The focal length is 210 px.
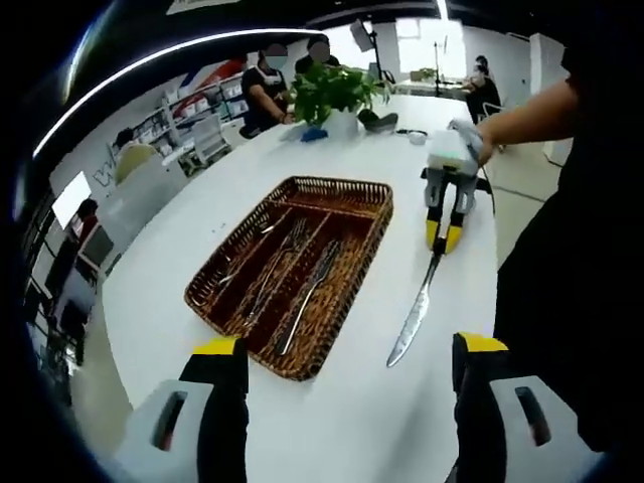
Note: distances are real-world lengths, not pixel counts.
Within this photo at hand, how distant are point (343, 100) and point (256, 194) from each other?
43.9 centimetres

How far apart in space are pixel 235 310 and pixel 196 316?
9.7cm

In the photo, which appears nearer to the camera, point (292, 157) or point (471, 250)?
point (471, 250)

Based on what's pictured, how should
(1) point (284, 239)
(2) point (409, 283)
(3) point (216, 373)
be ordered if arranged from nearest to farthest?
(3) point (216, 373), (2) point (409, 283), (1) point (284, 239)

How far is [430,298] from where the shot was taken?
0.271 m

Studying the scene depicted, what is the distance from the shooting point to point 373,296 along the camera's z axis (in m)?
0.290

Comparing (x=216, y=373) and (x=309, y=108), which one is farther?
(x=309, y=108)

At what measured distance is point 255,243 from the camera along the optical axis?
1.302 ft

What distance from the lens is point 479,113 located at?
6.141 ft

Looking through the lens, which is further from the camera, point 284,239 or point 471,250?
point 284,239

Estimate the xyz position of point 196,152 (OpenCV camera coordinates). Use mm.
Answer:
(-1709, -1122, 1879)

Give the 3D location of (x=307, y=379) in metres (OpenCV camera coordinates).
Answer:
(-0.042, 0.162, 0.222)

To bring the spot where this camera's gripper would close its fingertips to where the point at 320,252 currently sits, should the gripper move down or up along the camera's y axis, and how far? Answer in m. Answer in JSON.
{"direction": "up", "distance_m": 0.044}

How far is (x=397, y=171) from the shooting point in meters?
0.510

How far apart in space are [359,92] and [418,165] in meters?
0.322

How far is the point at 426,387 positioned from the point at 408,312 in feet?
0.343

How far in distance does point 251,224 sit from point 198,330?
0.759ft

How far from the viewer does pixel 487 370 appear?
2.49 inches

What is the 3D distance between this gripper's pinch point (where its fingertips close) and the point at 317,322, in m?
0.157

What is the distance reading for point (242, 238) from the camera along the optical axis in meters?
0.388

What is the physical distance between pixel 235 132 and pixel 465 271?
306.2cm

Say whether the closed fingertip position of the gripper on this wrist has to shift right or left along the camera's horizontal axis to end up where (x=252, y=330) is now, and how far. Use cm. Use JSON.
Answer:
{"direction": "left", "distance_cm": 11.0}

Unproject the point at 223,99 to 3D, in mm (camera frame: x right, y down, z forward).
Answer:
(-2004, -2521, 2521)

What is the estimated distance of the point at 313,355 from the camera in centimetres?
21.0

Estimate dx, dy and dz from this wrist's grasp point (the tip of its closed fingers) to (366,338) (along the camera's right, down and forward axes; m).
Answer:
(0.034, 0.064, 0.126)

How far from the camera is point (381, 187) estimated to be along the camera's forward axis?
38.7cm

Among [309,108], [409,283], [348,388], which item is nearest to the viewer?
[348,388]
